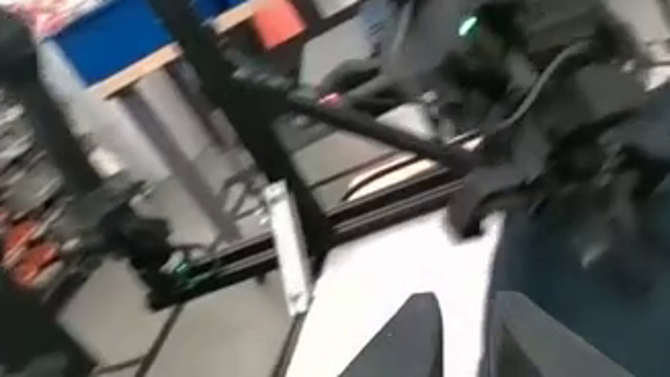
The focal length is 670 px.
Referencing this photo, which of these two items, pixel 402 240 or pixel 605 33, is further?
pixel 402 240

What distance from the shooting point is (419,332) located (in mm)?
87

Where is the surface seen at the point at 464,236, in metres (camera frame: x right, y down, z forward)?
(0.080, 0.030, 0.405)

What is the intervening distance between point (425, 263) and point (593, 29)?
1.068 feet

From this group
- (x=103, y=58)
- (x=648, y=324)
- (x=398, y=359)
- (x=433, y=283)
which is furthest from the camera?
(x=103, y=58)

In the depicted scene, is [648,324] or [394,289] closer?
[648,324]

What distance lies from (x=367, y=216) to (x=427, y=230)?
9.3 centimetres

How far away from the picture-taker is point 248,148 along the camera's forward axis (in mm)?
767

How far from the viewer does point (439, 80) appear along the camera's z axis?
420 millimetres

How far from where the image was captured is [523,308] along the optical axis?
9.6 centimetres

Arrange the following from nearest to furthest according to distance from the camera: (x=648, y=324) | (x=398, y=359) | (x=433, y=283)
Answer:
1. (x=398, y=359)
2. (x=648, y=324)
3. (x=433, y=283)

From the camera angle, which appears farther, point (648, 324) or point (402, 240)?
point (402, 240)

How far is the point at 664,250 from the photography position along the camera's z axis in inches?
17.04

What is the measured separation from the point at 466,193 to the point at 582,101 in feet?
0.31

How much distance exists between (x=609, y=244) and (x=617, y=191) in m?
0.04

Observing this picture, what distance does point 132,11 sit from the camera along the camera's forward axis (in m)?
1.85

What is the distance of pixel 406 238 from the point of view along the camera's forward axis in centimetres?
75.8

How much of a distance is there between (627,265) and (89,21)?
175.6 centimetres

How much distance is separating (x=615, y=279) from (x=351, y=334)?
0.30 metres

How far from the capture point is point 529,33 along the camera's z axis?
0.44m

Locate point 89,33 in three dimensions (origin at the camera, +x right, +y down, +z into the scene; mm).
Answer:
(-658, -416, 1878)

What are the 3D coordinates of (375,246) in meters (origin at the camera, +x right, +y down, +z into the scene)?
(0.050, 0.069, 0.782)

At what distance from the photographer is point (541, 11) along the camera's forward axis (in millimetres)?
450
